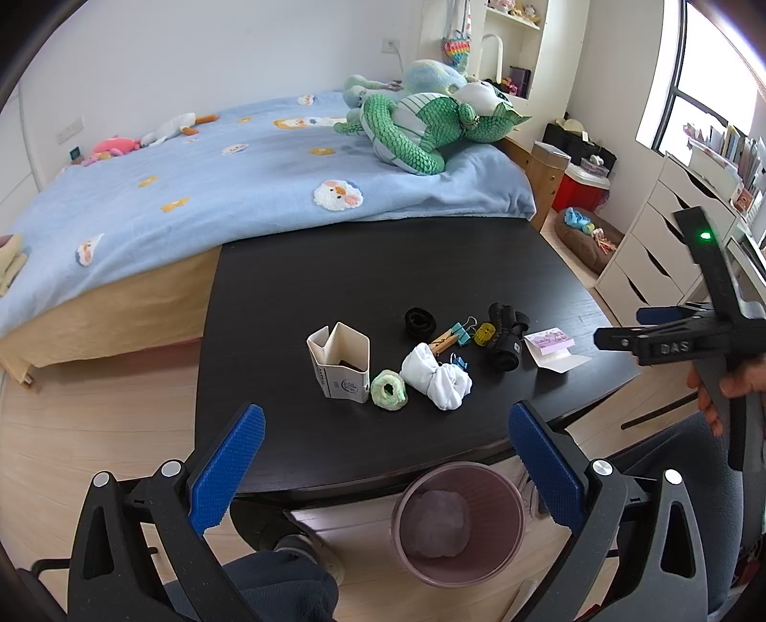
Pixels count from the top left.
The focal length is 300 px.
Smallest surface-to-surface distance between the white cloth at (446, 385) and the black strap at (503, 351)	46mm
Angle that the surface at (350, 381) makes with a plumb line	1°
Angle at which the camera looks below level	49°
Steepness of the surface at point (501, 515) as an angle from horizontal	86°
